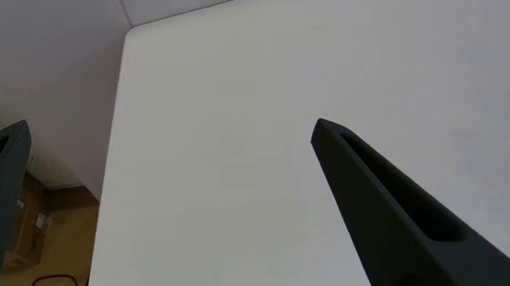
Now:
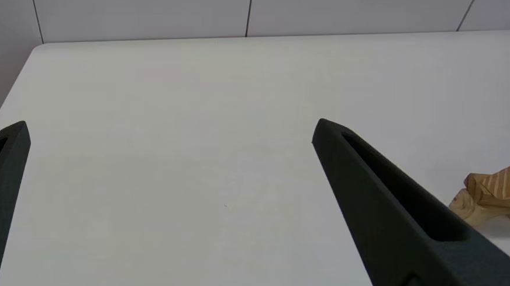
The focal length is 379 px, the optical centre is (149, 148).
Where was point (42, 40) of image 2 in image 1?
[130, 25]
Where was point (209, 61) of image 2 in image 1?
[287, 13]
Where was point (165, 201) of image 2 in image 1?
[264, 163]
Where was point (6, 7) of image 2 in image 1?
[96, 5]
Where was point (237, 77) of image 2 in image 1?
[317, 27]
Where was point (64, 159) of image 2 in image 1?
[176, 138]
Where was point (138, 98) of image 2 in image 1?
[226, 68]
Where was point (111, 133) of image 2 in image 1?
[209, 108]
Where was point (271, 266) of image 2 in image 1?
hidden
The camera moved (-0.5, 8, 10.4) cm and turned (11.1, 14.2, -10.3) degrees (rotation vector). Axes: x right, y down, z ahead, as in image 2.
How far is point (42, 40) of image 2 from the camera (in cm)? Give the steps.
In image 1: (130, 25)
Lens distortion: small
With the camera's turn undone = (130, 25) rotated by (-11.1, -14.2, 10.3) degrees = (52, 89)
Disparity in y = 89 - 40 = 49 px
Pixels from centre = 89 - 148 = -59 px
Depth = (focal length * move down - pixels from centre * move ahead) / disparity = (379 * 8 - (-59) * 10.4) / 49 = (3032 - (-613.6)) / 49 = 3645.6 / 49 = 74.4 cm
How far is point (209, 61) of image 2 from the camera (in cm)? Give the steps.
In image 1: (287, 13)
Lens distortion: small
With the camera's turn undone = (287, 13) rotated by (-11.1, -14.2, 10.3) degrees = (197, 113)
Disparity in y = 113 - 61 = 52 px
Pixels from centre = 113 - 148 = -35 px
Depth = (focal length * move down - pixels from centre * move ahead) / disparity = (379 * 8 - (-35) * 10.4) / 52 = (3032 - (-364)) / 52 = 3396 / 52 = 65.3 cm
